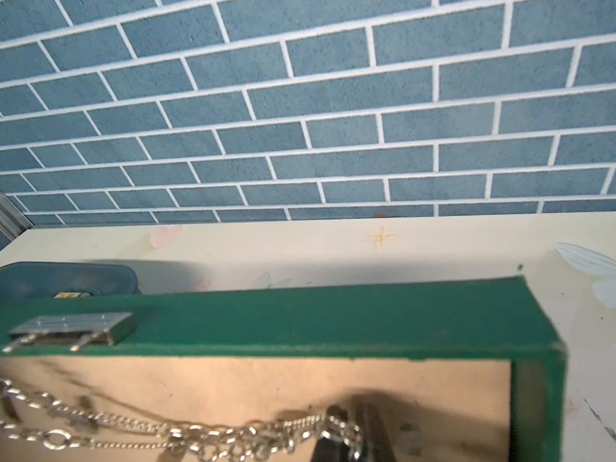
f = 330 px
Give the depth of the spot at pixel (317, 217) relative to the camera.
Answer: Depth: 49.8 cm.
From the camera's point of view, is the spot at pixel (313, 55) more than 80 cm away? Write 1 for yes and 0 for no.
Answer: 0
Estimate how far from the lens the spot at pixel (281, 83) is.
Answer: The depth is 38.2 cm.
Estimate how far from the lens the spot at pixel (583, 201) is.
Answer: 35.8 cm, roughly.
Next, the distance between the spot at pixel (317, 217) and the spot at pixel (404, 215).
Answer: approx 12.9 cm
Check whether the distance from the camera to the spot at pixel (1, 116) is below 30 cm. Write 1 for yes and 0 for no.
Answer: 0
